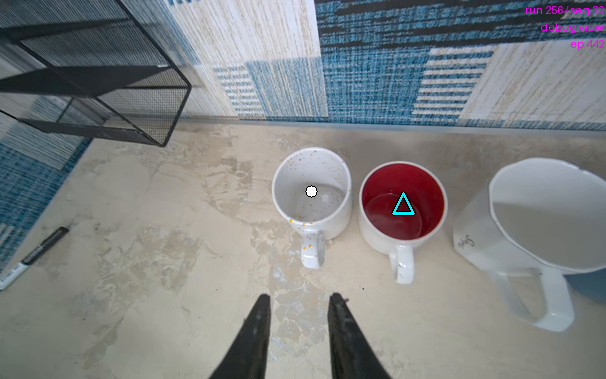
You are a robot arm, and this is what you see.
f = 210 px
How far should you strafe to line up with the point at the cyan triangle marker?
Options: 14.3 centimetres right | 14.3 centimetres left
14.3 centimetres right
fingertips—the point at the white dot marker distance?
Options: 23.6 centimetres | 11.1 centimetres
23.6 centimetres
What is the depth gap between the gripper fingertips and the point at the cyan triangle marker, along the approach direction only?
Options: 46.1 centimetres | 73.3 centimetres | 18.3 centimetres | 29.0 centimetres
18.3 centimetres
